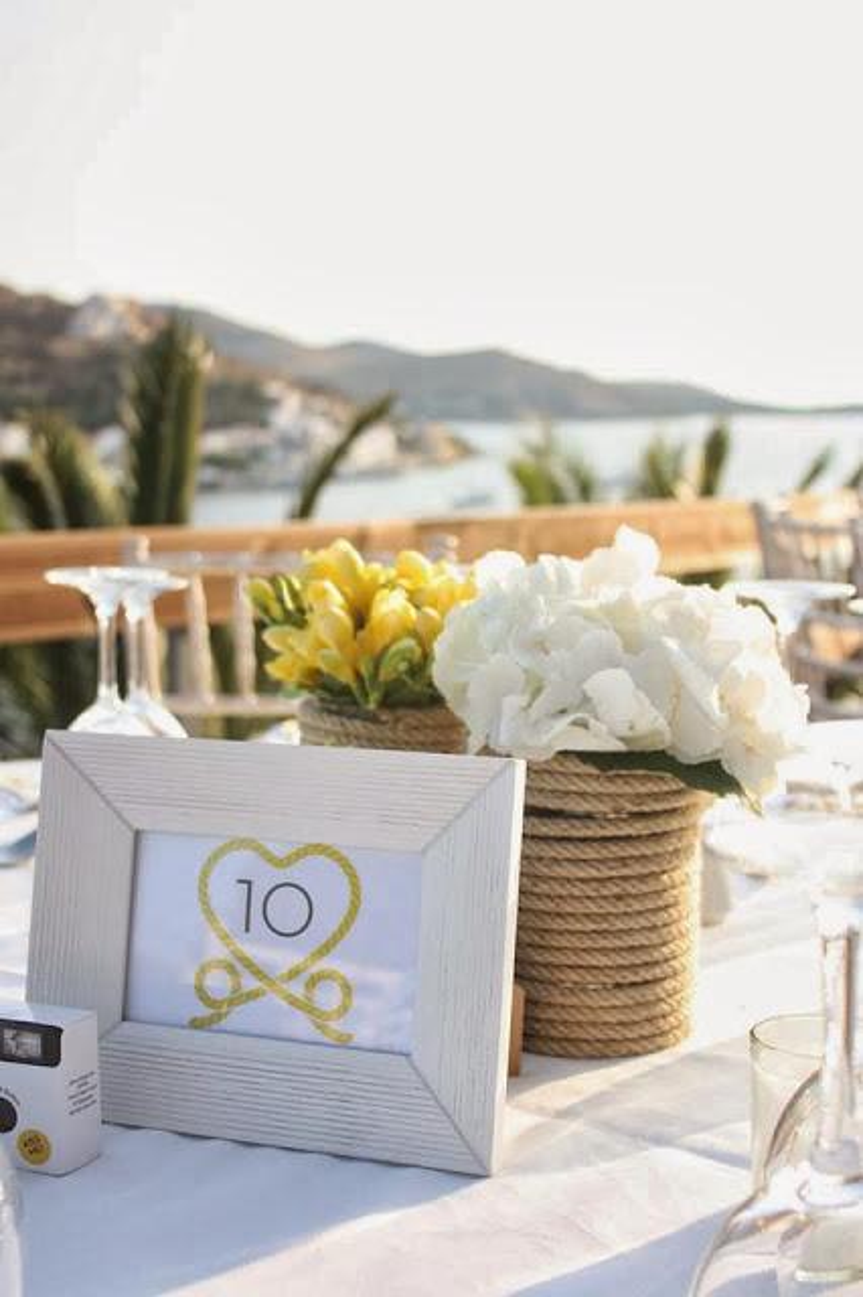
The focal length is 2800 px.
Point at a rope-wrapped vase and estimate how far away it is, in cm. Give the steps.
Location: (606, 908)
Edge pixels: (606, 771), (606, 1054)
Apparent size = 1054 - 771 = 283 px
Actual size: about 15.0 cm
Distance = focal length * actual size / apparent size = 2800 * 15.0 / 283 = 148.4 cm
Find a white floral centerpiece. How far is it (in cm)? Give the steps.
Location: (616, 771)
Edge pixels: (616, 536), (616, 1054)
Apparent size = 1054 - 536 = 518 px
Actual size: about 27.2 cm
Distance = focal length * actual size / apparent size = 2800 * 27.2 / 518 = 147.0 cm
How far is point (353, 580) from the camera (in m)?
1.624
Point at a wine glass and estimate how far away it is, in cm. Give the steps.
Location: (106, 625)
Edge pixels: (94, 568), (114, 732)
Apparent size = sqrt((114 - 94)^2 + (732 - 568)^2) = 165 px
Actual size: about 11.1 cm
Distance = focal length * actual size / apparent size = 2800 * 11.1 / 165 = 188.4 cm
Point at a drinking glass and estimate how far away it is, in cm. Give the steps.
Location: (136, 655)
Edge pixels: (142, 568), (152, 732)
Apparent size = sqrt((152 - 142)^2 + (732 - 568)^2) = 164 px
Actual size: about 11.0 cm
Distance = focal length * actual size / apparent size = 2800 * 11.0 / 164 = 187.8 cm
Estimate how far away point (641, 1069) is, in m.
1.478
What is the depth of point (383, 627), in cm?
158.8
